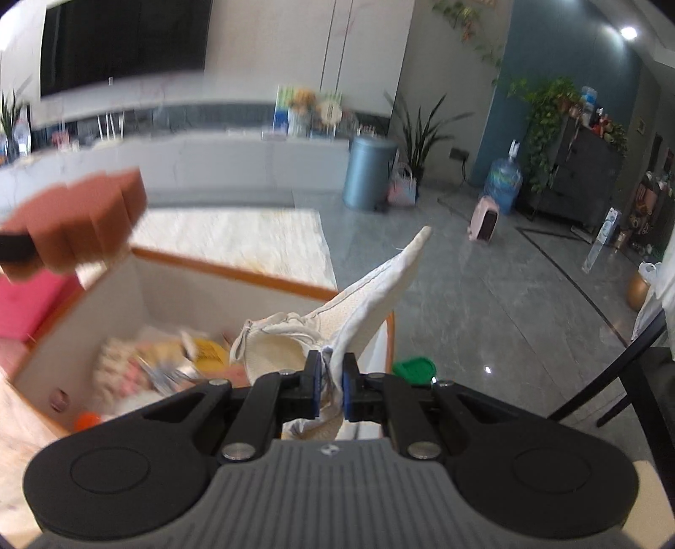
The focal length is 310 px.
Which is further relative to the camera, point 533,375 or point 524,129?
point 524,129

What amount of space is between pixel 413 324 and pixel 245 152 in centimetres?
125.3

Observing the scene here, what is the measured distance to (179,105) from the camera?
1.515m

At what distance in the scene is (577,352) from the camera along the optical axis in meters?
1.040

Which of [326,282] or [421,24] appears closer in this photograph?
[326,282]

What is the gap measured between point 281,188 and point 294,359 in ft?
5.664

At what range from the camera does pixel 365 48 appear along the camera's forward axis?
4.926ft

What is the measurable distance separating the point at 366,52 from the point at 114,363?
197.9 cm

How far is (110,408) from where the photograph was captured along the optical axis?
0.236 meters

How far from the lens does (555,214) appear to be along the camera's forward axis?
220.1 centimetres

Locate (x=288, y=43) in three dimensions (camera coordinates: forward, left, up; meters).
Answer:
(1.413, 0.258, 1.382)

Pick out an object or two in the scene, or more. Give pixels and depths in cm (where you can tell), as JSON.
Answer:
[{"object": "orange-rimmed box", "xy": [236, 270], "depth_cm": 29.6}, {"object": "green lid", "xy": [416, 370]}, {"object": "white cloth", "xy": [363, 292]}]

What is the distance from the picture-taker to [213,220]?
0.587m

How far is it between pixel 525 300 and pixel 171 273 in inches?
56.77

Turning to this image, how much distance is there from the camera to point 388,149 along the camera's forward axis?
150.5cm

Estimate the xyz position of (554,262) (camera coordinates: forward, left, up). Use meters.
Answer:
(1.671, -1.417, 0.140)

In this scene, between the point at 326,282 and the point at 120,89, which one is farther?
the point at 120,89

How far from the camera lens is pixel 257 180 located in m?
1.695
